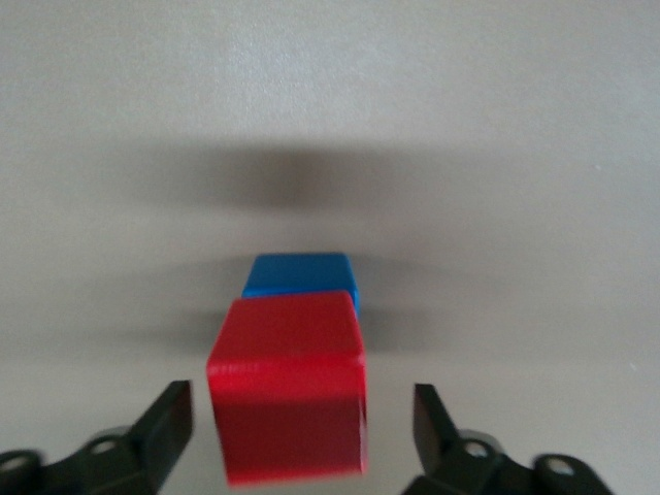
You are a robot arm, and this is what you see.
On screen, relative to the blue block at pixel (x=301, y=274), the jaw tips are lower.
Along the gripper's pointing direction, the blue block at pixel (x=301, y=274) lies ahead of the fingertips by 2.7 centimetres.
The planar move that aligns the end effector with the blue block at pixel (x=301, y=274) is 0.3 centimetres left and 4.5 centimetres up.
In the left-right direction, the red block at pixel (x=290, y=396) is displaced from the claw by 0.3 centimetres left.
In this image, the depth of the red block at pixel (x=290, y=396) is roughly 12.4 centimetres.
